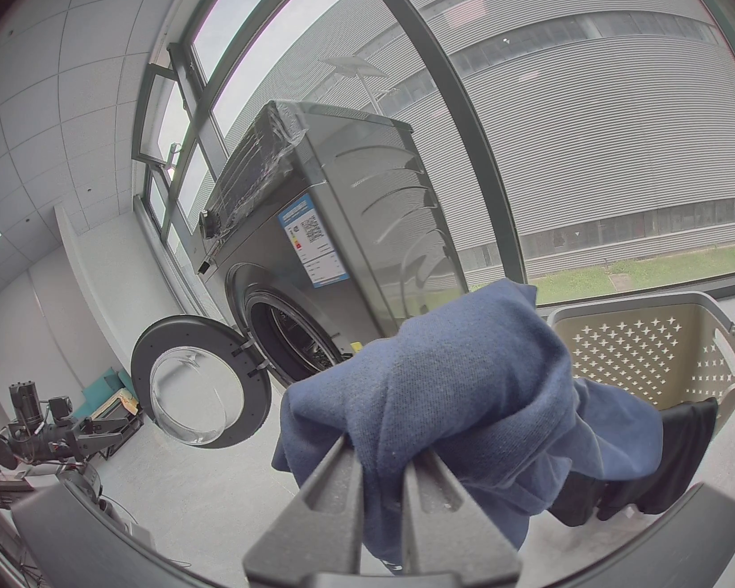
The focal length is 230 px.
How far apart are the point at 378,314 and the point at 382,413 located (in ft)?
0.714

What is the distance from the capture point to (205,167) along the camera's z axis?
5.344 ft

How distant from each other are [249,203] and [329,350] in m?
0.261

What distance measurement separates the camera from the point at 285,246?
0.304 meters

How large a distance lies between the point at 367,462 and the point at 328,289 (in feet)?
0.820

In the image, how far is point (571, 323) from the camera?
14.73 inches

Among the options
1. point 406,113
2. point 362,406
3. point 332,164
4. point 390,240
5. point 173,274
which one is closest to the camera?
point 362,406

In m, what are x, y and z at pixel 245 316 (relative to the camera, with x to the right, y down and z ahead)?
(-0.303, 0.055, 0.539)

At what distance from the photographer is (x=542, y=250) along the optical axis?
2.538 ft

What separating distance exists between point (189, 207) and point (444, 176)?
2.700 meters

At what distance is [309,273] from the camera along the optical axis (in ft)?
0.996

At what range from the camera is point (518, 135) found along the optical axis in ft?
2.057

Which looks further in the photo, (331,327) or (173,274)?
(173,274)

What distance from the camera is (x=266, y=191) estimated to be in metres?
0.264

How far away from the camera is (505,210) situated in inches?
25.87

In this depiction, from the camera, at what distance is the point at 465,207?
2.689 ft

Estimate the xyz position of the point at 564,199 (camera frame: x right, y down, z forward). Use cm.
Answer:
(71.0, -35.4, 64.3)

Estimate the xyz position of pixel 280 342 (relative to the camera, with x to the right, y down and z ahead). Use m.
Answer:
(-0.249, 0.138, 0.634)

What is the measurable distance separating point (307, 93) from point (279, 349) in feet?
3.911

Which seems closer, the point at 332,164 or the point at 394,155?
the point at 332,164

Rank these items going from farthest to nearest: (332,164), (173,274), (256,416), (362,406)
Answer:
1. (173,274)
2. (256,416)
3. (332,164)
4. (362,406)

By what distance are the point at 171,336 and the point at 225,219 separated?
1.390 feet

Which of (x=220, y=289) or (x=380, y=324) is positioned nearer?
(x=380, y=324)
